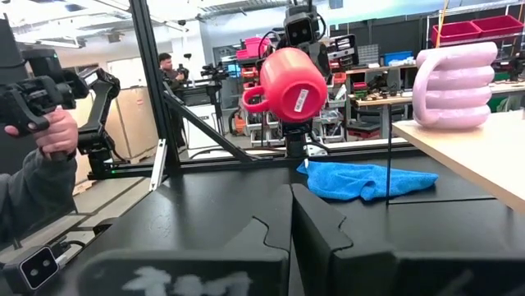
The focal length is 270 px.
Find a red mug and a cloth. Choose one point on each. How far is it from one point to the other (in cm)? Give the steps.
Red mug: pixel (292, 87), depth: about 34.2 cm
Cloth: pixel (340, 181), depth: about 56.6 cm
Gap across the image: about 19.5 cm
Depth gap = 56.6 - 34.2 = 22.4 cm
Distance = sqrt(gap across the image^2 + depth gap^2) = sqrt(19.5^2 + 22.4^2) = 29.7 cm
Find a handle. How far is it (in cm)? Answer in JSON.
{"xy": [261, 107], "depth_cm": 38.4}
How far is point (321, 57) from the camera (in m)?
0.464
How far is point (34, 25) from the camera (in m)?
3.810
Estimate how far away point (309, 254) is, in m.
0.073
